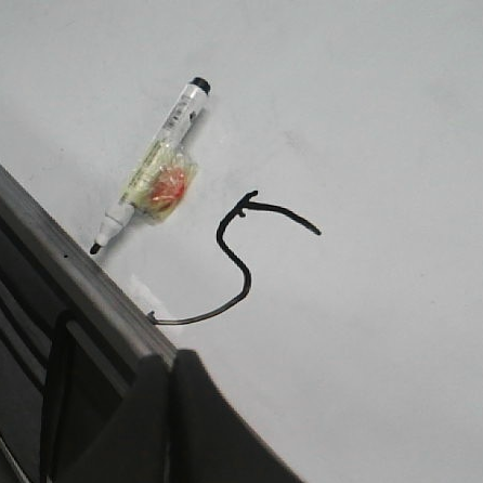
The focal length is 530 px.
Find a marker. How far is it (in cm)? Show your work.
Pixel: (193, 98)
Opposite edges: (96, 253), (204, 80)
Size in the image = sqrt((204 - 96)^2 + (253 - 80)^2) = 204 px
Physical size: about 13.7 cm
Distance from the camera = focal length * physical size / size in the image = 530 * 13.7 / 204 = 35.6 cm
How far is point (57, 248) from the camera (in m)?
0.363
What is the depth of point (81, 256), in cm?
35.4
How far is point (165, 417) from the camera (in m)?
0.086
